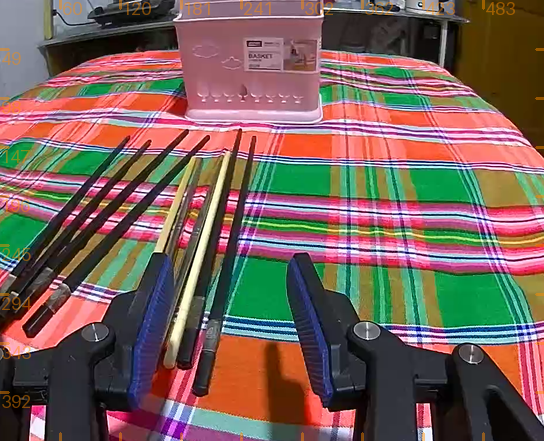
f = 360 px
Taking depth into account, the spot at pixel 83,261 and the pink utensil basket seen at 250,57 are 24 centimeters apart.
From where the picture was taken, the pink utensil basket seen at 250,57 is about 32 centimeters away.
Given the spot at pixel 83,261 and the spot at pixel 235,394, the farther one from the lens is the spot at pixel 83,261.
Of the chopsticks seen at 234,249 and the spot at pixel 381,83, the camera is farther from the spot at pixel 381,83.
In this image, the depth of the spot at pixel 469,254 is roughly 20 centimeters.
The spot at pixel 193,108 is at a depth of 36 centimeters.
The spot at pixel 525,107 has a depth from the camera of 143 centimeters.
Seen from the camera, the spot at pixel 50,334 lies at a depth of 16 centimeters.
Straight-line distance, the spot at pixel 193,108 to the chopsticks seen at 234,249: 21 centimeters.
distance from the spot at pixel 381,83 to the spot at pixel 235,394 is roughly 43 centimeters
